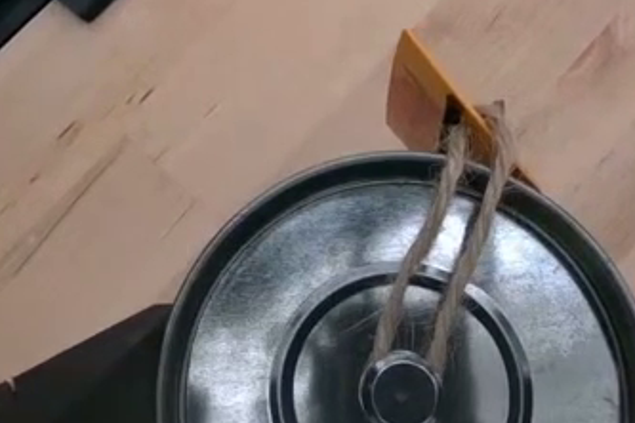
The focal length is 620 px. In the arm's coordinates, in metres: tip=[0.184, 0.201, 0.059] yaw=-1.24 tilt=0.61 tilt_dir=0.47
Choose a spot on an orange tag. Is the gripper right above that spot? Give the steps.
Orange tag: at (420, 86)
Where the gripper would land: (395, 331)
Offset right in the picture ≈ 0.006 m
Offset up in the picture ≈ 0.049 m
Picture right, in the arm's axes = (cos(yaw), sin(yaw)) = (cos(-1.24), sin(-1.24)) = (0.325, -0.946)
Picture up, in the arm's axes = (-sin(yaw), cos(yaw)) = (0.946, 0.325)
Move = offset right · picture right + offset up · picture up = 0.006 · (0.325, -0.946) + 0.049 · (0.946, 0.325) = (0.048, 0.010) m
Target = tip + move = (0.184, 0.201) + (0.048, 0.010) = (0.232, 0.211) m
Length of the move = √(0.048² + 0.010²) = 0.049 m
Lined up (within 0.02 m)? 0.049 ≥ 0.02, so no
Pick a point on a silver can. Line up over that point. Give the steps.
Silver can: at (409, 361)
Where the gripper would land: (395, 331)
Offset right in the picture ≈ 0.002 m
Offset up in the picture ≈ -0.006 m
Picture right, in the arm's axes = (cos(yaw), sin(yaw)) = (cos(-1.24), sin(-1.24)) = (0.325, -0.946)
Picture up, in the arm's axes = (-sin(yaw), cos(yaw)) = (0.946, 0.325)
Move = offset right · picture right + offset up · picture up = 0.002 · (0.325, -0.946) + (-0.006) · (0.946, 0.325) = (-0.005, -0.004) m
Target = tip + move = (0.184, 0.201) + (-0.005, -0.004) = (0.179, 0.197) m
Length of the move = √((-0.005)² + (-0.004)²) = 0.006 m
Lined up to begin with (within 0.02 m)? 0.006 < 0.02, so yes
